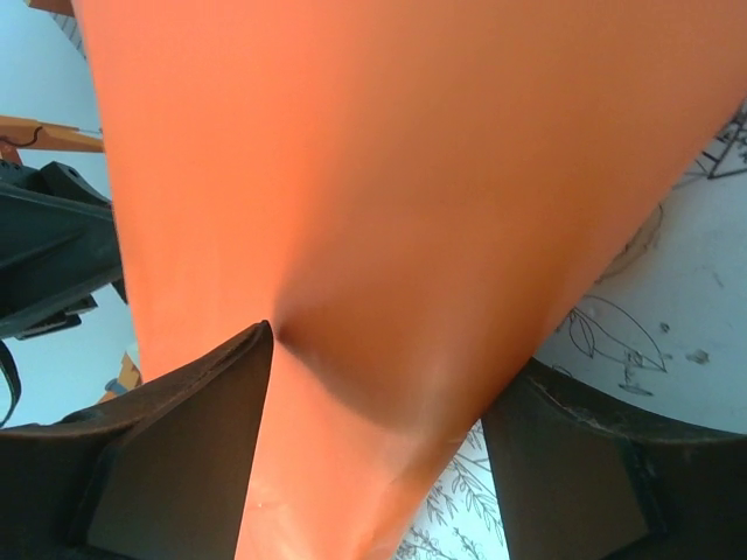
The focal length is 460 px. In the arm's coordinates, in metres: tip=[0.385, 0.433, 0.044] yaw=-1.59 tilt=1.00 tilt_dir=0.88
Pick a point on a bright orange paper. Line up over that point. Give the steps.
Bright orange paper: at (398, 180)
Spot straight below the gripper: (370, 337)
Error right in the picture ≈ 0.023 m
Error up in the picture ≈ 0.053 m
Picture right, in the arm's axes = (cos(yaw), sin(yaw)) = (cos(-1.59), sin(-1.59)) = (-0.019, -1.000)
Picture up, in the arm's axes = (-sin(yaw), cos(yaw)) = (1.000, -0.019)
Move = error right × picture right + error up × picture up = 0.023 × (-0.019, -1.000) + 0.053 × (1.000, -0.019) = (0.053, -0.024) m
Target = tip + move = (0.385, 0.433) + (0.053, -0.024) = (0.438, 0.409) m
Distance to move = √(0.053² + (-0.024)²) = 0.058 m
Lined up already (within 0.02 m)? 0.058 ≥ 0.02, so no
